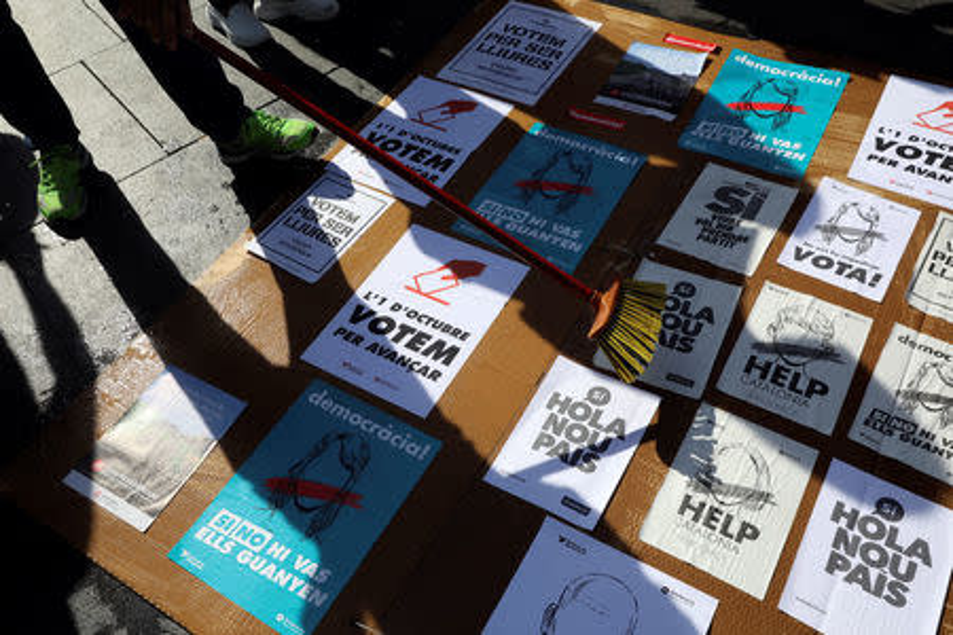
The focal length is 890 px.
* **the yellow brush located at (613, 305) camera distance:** 167.1 cm
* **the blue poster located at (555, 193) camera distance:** 202.1 cm
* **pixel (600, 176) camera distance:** 203.3 cm
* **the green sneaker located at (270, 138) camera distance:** 213.7 cm
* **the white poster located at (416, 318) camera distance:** 187.9 cm
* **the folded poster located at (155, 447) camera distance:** 178.0 cm
